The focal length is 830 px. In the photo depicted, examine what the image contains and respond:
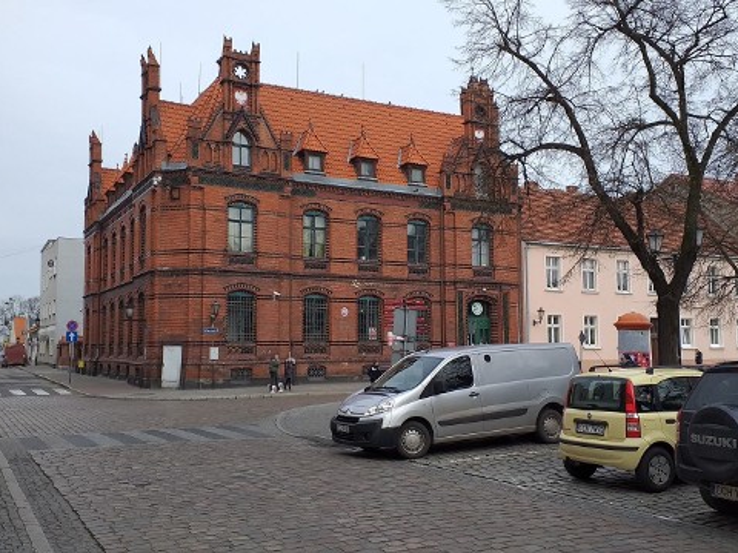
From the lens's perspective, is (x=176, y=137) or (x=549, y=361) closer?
(x=549, y=361)

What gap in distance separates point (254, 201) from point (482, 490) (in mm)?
28483

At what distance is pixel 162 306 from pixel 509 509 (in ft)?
95.3

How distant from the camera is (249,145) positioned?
38534mm

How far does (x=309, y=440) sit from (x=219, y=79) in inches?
1038

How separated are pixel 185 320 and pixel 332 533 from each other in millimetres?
28978

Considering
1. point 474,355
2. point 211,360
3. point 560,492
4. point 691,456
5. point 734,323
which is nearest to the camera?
point 691,456

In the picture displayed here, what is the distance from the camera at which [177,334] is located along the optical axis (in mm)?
36520

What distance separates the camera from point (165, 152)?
37282 millimetres

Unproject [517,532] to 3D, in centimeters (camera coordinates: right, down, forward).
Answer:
(154, 265, 860)

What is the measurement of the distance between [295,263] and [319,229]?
7.04 feet

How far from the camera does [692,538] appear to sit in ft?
27.6

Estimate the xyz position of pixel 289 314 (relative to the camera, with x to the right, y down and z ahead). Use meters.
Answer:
(-3.67, 1.75, 38.63)

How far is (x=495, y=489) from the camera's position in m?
11.4

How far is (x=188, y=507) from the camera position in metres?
10.2

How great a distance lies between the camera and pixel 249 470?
43.2ft

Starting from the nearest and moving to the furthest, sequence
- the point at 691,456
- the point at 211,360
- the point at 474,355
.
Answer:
the point at 691,456 → the point at 474,355 → the point at 211,360

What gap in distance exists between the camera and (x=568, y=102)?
61.2 ft

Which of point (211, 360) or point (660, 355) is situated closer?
point (660, 355)

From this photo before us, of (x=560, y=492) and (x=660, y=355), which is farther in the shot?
(x=660, y=355)

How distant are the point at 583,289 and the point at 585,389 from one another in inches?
1427

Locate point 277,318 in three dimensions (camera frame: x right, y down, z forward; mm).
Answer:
(-4190, 1937, 38200)

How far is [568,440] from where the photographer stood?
38.9 ft
